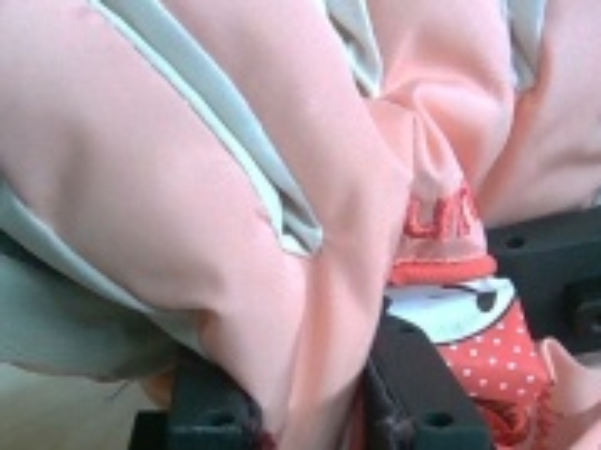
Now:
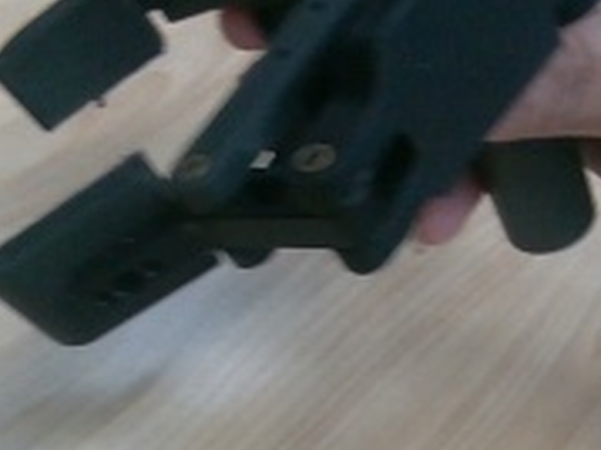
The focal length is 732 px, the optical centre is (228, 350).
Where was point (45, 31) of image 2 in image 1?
moved
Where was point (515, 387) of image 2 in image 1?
out of view
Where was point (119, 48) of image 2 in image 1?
moved
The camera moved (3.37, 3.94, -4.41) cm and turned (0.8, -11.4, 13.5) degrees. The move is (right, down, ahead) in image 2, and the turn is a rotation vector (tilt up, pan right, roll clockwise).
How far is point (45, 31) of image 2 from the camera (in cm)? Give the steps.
Match in image 1: it moved, so can't triangulate
Depth by eye ≈ 18.0 cm
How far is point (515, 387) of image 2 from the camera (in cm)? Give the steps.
Match in image 1: out of view, so can't triangulate
Depth by eye ≈ 27.8 cm
